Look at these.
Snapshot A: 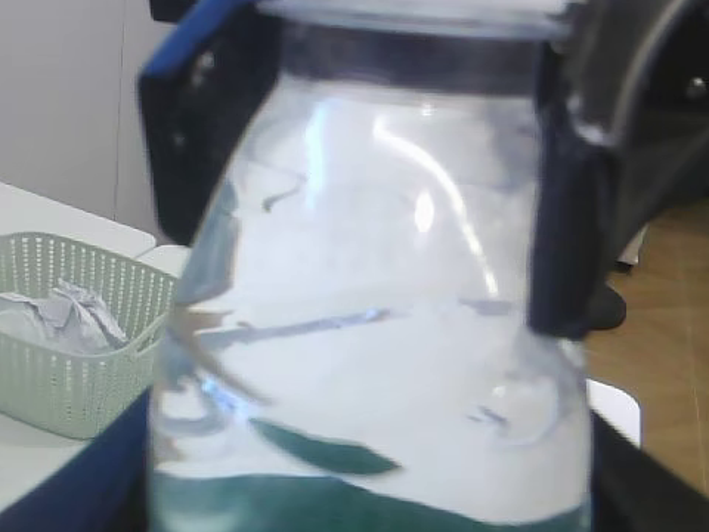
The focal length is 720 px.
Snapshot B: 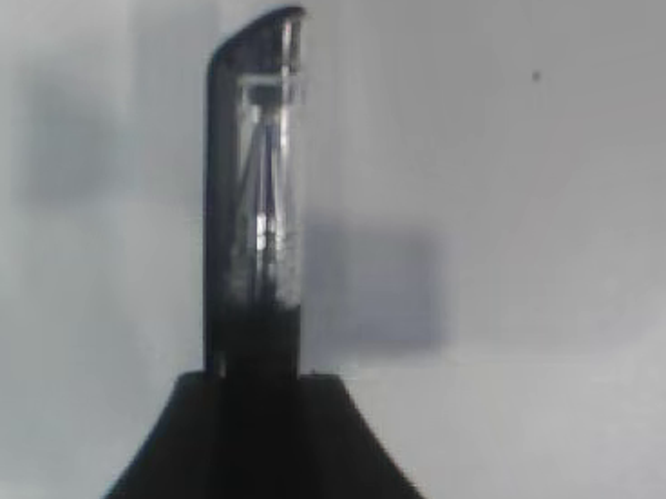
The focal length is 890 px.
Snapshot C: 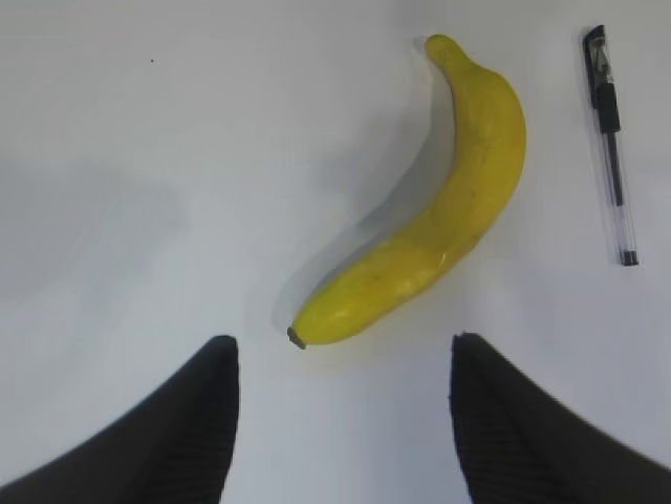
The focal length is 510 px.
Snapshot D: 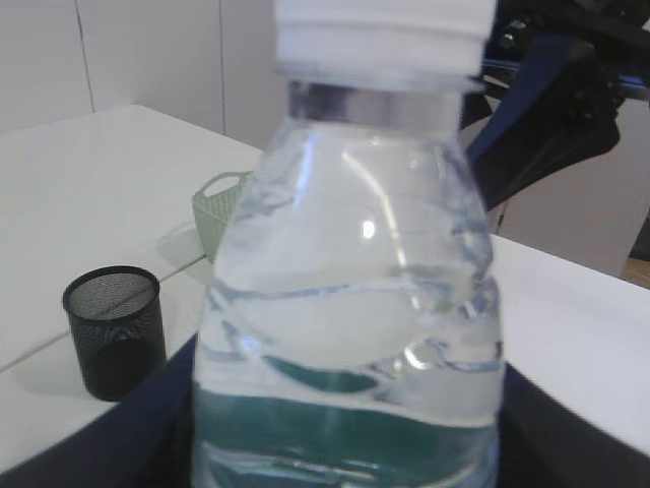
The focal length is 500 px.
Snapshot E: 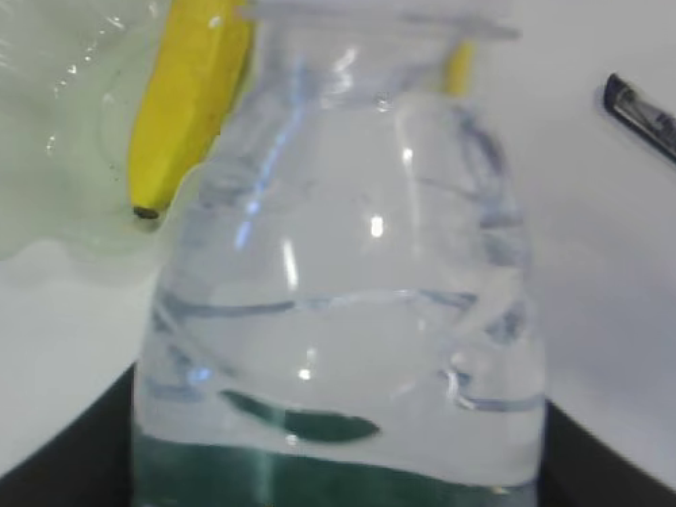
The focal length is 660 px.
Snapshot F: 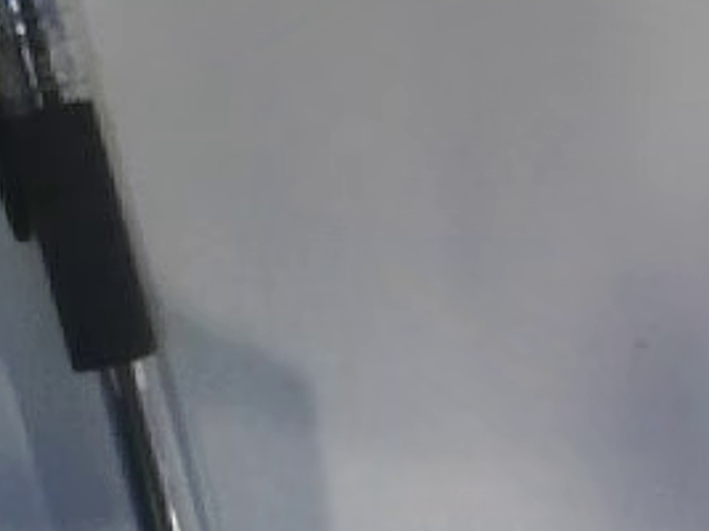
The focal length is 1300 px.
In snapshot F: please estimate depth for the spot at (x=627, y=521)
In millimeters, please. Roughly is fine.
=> 168 millimetres
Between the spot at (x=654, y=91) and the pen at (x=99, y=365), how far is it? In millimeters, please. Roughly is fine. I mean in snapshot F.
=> 77 millimetres
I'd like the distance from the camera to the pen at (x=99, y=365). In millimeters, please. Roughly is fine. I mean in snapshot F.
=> 146 millimetres
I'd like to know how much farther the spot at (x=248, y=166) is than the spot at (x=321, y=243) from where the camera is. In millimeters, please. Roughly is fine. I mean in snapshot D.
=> 882 millimetres
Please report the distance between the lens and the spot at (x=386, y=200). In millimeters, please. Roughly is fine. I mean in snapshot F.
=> 160 millimetres
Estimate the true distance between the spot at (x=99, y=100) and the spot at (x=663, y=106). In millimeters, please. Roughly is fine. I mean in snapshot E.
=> 282 millimetres
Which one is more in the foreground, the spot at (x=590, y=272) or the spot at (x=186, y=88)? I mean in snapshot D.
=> The spot at (x=590, y=272)
